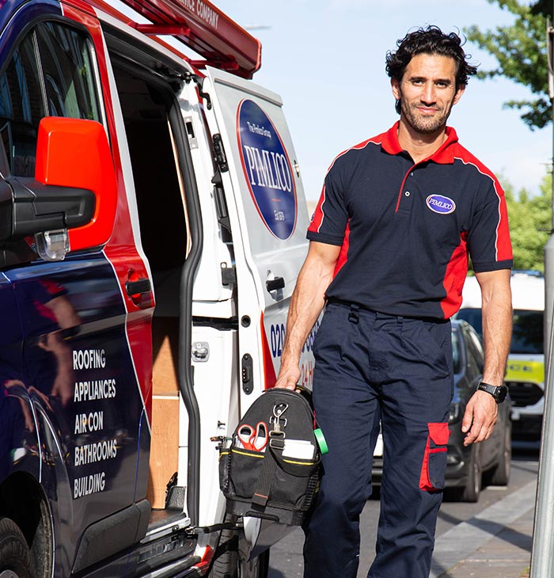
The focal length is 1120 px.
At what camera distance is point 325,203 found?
13.5 ft

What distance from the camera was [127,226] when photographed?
393 cm

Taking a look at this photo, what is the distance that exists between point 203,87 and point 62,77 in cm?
126

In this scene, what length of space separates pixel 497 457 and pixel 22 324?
28.4 feet

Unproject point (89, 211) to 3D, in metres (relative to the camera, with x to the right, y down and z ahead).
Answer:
(-0.51, -0.21, 3.09)

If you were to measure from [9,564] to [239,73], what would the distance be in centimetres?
358

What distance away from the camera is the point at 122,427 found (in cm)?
374

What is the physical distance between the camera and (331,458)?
393 cm

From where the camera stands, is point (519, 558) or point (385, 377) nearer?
point (385, 377)

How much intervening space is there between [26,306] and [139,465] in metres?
1.01

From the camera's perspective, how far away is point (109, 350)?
3.63 meters

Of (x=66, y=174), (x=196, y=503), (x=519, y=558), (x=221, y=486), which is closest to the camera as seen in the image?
(x=66, y=174)

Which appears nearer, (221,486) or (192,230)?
(221,486)

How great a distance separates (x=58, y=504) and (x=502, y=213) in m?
1.84

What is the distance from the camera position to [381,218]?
13.0 feet

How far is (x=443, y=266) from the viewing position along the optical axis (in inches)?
156

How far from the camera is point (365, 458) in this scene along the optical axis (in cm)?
396

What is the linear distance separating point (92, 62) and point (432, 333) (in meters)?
1.52

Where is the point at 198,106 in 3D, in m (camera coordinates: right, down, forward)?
(-0.34, -0.78, 4.82)

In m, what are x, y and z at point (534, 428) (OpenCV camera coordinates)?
(3.75, 2.03, 16.34)

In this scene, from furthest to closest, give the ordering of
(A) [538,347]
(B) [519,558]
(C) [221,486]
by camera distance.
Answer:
(A) [538,347] → (B) [519,558] → (C) [221,486]

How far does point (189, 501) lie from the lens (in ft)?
15.1

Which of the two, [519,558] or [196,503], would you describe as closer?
[196,503]
